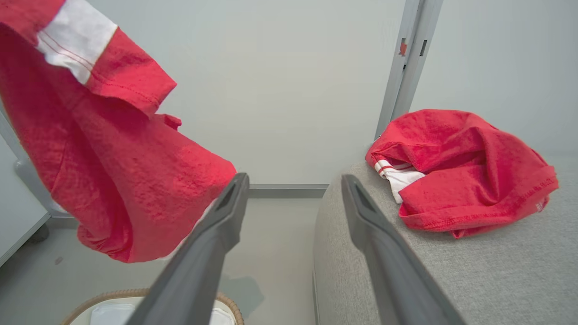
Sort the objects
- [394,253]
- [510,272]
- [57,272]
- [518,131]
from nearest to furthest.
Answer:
[394,253] → [510,272] → [57,272] → [518,131]

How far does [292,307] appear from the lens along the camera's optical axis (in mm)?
516

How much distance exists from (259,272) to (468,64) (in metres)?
0.73

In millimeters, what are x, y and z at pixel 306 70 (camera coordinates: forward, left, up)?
(566, -41, 223)

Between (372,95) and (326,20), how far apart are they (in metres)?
0.22

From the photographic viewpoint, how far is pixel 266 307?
51.4 cm

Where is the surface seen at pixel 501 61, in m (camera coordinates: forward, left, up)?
(0.553, -0.523, 0.247)

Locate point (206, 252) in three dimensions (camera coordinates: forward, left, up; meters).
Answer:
(0.069, 0.024, -0.027)

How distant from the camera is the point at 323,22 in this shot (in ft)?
1.67

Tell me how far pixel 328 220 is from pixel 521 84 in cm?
65.3

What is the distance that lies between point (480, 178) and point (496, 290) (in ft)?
0.36

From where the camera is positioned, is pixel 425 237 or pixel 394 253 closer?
pixel 394 253

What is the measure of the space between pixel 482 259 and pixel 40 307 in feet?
2.79

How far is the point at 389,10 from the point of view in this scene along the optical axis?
1.641 feet

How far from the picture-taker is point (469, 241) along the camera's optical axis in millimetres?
240

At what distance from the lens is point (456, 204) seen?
23.8 centimetres

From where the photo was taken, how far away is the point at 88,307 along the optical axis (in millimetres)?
369

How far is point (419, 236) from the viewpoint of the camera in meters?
0.26

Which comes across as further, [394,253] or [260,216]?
[260,216]

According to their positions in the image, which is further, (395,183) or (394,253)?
(395,183)

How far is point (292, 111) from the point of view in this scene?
62.2 centimetres

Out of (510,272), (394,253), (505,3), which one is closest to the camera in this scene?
(394,253)

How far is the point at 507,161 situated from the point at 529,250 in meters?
0.09
